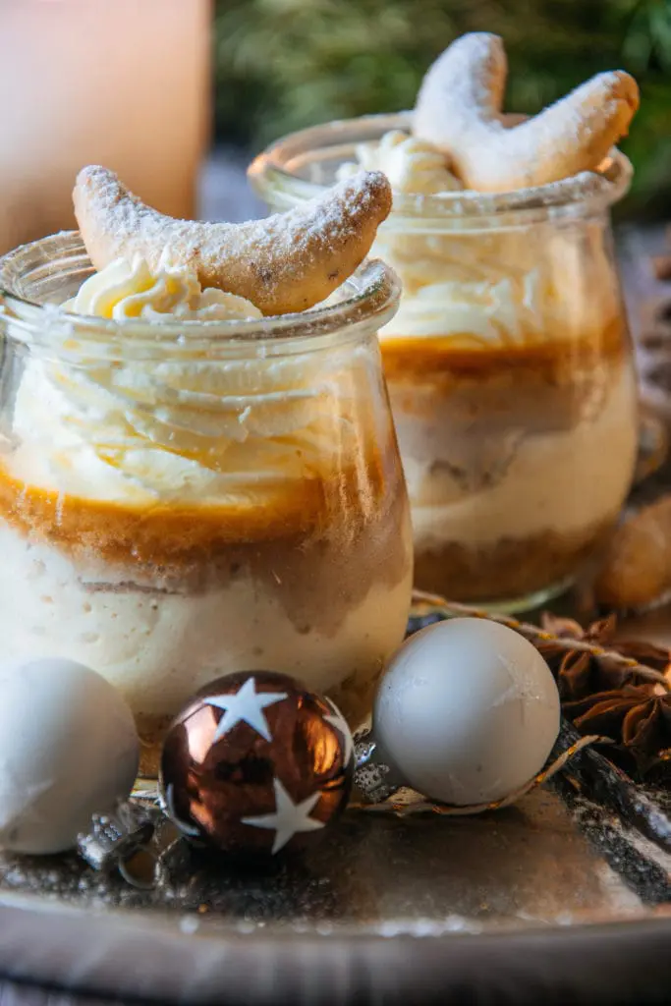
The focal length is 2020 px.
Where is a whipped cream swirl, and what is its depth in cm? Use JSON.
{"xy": [173, 404], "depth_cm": 31.6}
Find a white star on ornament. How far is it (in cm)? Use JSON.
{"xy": [287, 817], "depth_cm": 30.3}
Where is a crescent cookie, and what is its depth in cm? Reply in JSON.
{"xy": [239, 251], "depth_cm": 33.0}
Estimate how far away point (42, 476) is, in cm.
32.5
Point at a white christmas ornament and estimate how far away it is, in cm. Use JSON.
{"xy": [467, 711], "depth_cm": 31.7}
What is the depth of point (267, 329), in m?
0.313
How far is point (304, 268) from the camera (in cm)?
32.8
